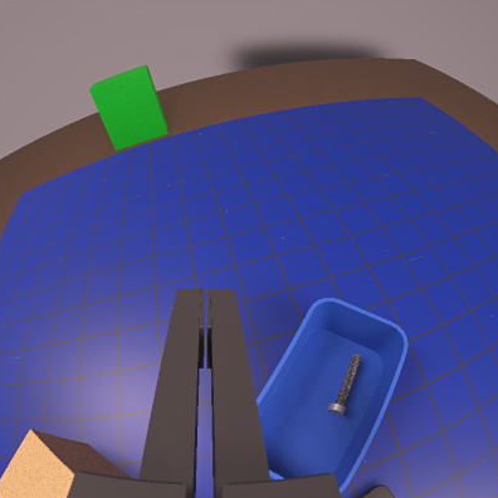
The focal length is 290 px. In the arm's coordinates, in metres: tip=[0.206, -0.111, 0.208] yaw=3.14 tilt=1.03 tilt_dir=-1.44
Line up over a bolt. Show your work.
Bolt: pixel (345, 389)
Where the gripper would land if lowered vertically: (243, 391)
Gap right in the picture ≈ 0.097 m
Gap up in the picture ≈ -0.015 m
Picture right, in the arm's axes = (cos(yaw), sin(yaw)) = (cos(3.14), sin(3.14)) = (-1.000, 0.002)
Picture up, in the arm's axes = (-sin(yaw), cos(yaw)) = (-0.002, -1.000)
Move = gap right * picture right + gap up * picture up = 0.097 * (-1.000, 0.002) + (-0.015) * (-0.002, -1.000) = (-0.097, 0.015) m
Target = tip + move = (0.206, -0.111) + (-0.097, 0.015) = (0.109, -0.096) m
Length of the move = sqrt((-0.097)^2 + 0.015^2) = 0.098 m
Lined up before the move (within 0.02 m)? 0.098 >= 0.02, so no
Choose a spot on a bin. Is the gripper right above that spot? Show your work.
Bin: pixel (320, 384)
Where the gripper would land if lowered vertically: (243, 391)
Gap right in the picture ≈ 0.076 m
Gap up in the picture ≈ -0.003 m
Picture right, in the arm's axes = (cos(yaw), sin(yaw)) = (cos(3.14), sin(3.14)) = (-1.000, 0.002)
Picture up, in the arm's axes = (-sin(yaw), cos(yaw)) = (-0.002, -1.000)
Move = gap right * picture right + gap up * picture up = 0.076 * (-1.000, 0.002) + (-0.003) * (-0.002, -1.000) = (-0.076, 0.003) m
Target = tip + move = (0.206, -0.111) + (-0.076, 0.003) = (0.130, -0.108) m
Length of the move = sqrt((-0.076)^2 + 0.003^2) = 0.076 m
Lined up (within 0.02 m)? 0.076 >= 0.02, so no
